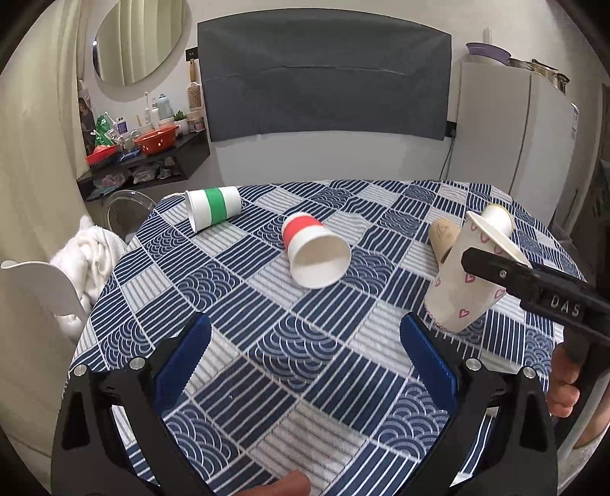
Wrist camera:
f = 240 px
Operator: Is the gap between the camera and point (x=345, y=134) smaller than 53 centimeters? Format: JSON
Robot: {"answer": false}
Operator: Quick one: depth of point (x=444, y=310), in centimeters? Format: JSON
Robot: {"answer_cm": 17.1}
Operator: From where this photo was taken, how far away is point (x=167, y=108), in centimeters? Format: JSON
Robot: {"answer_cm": 77.5}
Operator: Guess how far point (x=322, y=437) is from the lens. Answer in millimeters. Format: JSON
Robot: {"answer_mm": 151}
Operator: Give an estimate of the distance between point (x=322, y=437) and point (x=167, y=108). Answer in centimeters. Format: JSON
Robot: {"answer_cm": 117.7}
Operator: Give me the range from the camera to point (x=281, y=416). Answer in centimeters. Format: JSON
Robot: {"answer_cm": 16.7}
